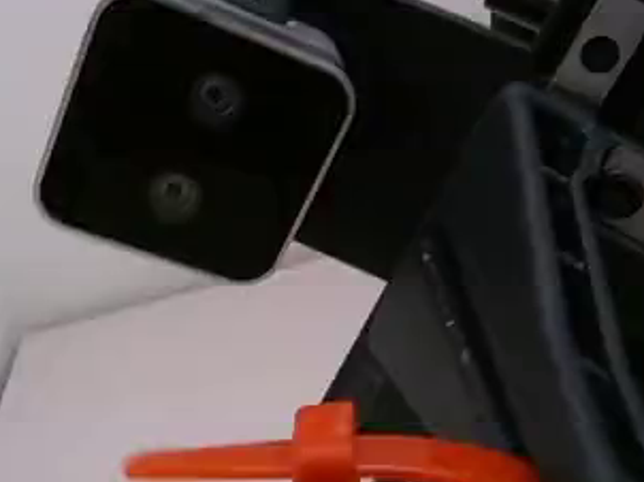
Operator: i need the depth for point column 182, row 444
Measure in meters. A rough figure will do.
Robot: Its depth is about 0.72 m.
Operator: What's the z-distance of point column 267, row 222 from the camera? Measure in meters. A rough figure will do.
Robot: The depth is 0.14 m.
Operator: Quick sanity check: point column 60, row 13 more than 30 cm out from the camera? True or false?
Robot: True.
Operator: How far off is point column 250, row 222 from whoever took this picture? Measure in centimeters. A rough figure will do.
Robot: Around 14 cm.
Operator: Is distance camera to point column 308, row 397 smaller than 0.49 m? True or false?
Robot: False.
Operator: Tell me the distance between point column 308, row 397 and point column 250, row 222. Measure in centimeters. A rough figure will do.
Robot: Straight line: 61 cm.
